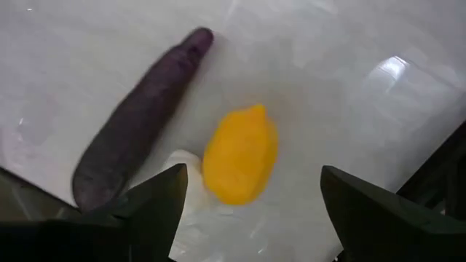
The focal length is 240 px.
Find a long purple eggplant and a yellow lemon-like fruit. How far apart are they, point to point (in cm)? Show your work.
Long purple eggplant: at (117, 152), depth: about 16.6 cm
Yellow lemon-like fruit: at (240, 153), depth: about 14.9 cm
Offset in the image plane: about 8.6 cm
Depth offset = 16.6 - 14.9 = 1.7 cm
Distance = sqrt(offset in the image plane^2 + depth offset^2) = sqrt(8.6^2 + 1.7^2) = 8.8 cm
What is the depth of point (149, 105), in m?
0.16
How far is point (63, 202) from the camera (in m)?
0.23
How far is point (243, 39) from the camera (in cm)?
16.3
